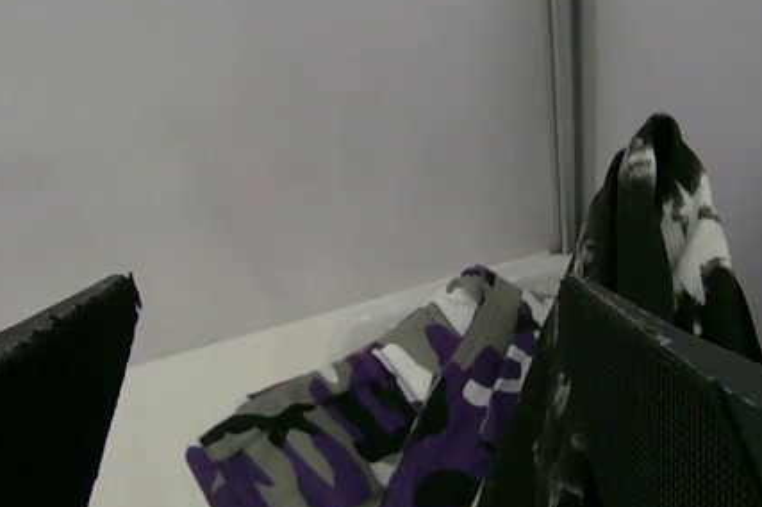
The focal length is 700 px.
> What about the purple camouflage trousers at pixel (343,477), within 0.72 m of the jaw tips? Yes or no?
yes
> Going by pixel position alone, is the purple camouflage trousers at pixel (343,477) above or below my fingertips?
below
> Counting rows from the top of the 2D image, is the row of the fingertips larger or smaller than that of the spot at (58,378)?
smaller
